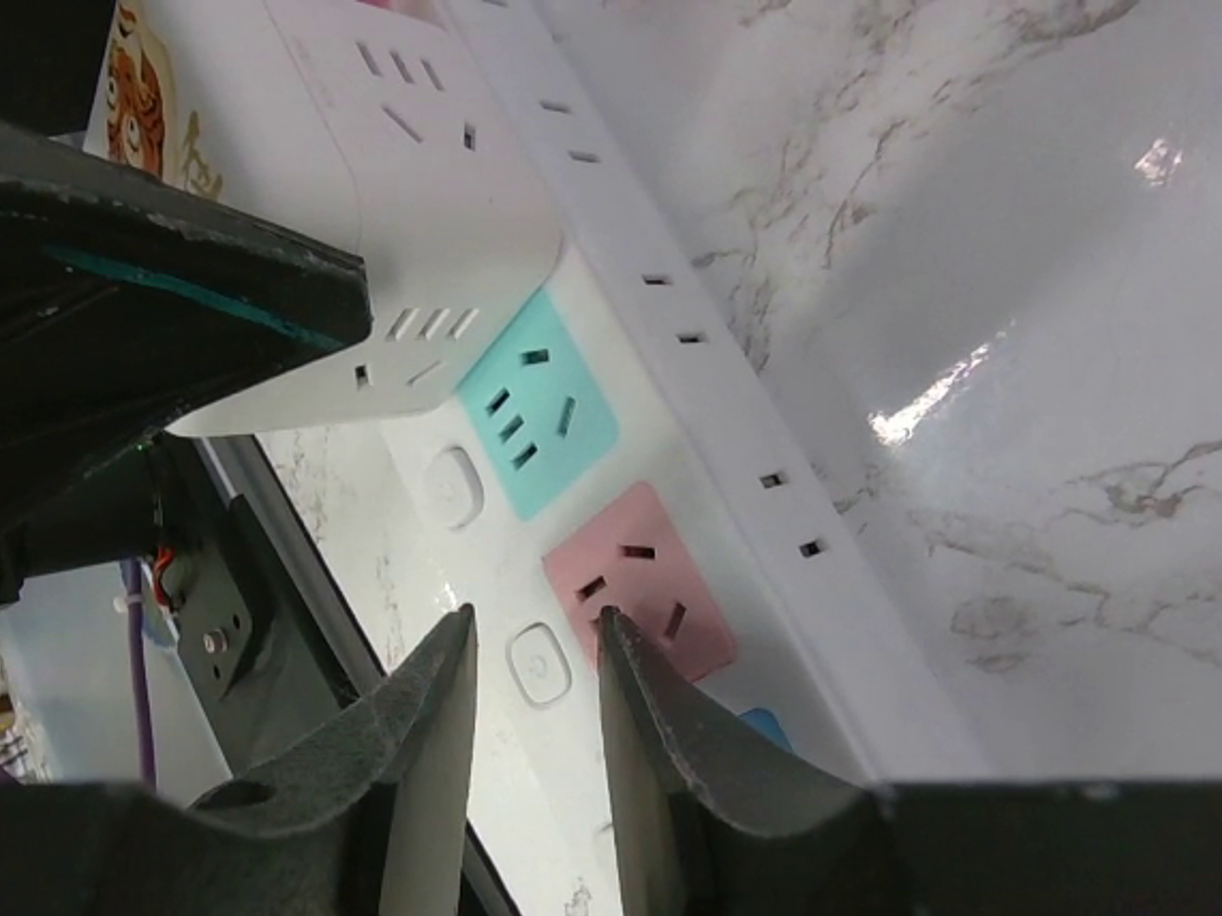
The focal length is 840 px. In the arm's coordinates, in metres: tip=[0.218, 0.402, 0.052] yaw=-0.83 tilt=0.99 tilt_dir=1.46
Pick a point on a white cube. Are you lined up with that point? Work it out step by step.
White cube: pixel (435, 193)
Going straight down, the gripper lands at: (583, 617)
Offset right in the picture: about -0.003 m
Offset up in the picture: about 0.073 m
Picture right, in the arm's axes = (cos(yaw), sin(yaw)) = (cos(-0.83), sin(-0.83)) = (0.675, -0.738)
Picture up, in the arm's axes = (-sin(yaw), cos(yaw)) = (0.738, 0.675)
Move = offset right * picture right + offset up * picture up = -0.003 * (0.675, -0.738) + 0.073 * (0.738, 0.675) = (0.052, 0.051) m
Goal = tip + move = (0.218, 0.402) + (0.052, 0.051) = (0.270, 0.453) m
Length of the move = sqrt(0.052^2 + 0.051^2) = 0.073 m
Lined up (within 0.02 m)? 0.073 >= 0.02, so no
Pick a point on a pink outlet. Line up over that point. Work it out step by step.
Pink outlet: pixel (636, 583)
Going straight down, the gripper lands at: (583, 617)
Offset right in the picture: about 0.012 m
Offset up in the picture: about 0.009 m
Picture right, in the arm's axes = (cos(yaw), sin(yaw)) = (cos(-0.83), sin(-0.83)) = (0.675, -0.738)
Picture up, in the arm's axes = (-sin(yaw), cos(yaw)) = (0.738, 0.675)
Move = offset right * picture right + offset up * picture up = 0.012 * (0.675, -0.738) + 0.009 * (0.738, 0.675) = (0.015, -0.003) m
Goal = tip + move = (0.218, 0.402) + (0.015, -0.003) = (0.233, 0.399) m
Length of the move = sqrt(0.015^2 + (-0.003)^2) = 0.015 m
Lined up already (within 0.02 m)? 0.015 < 0.02, so yes
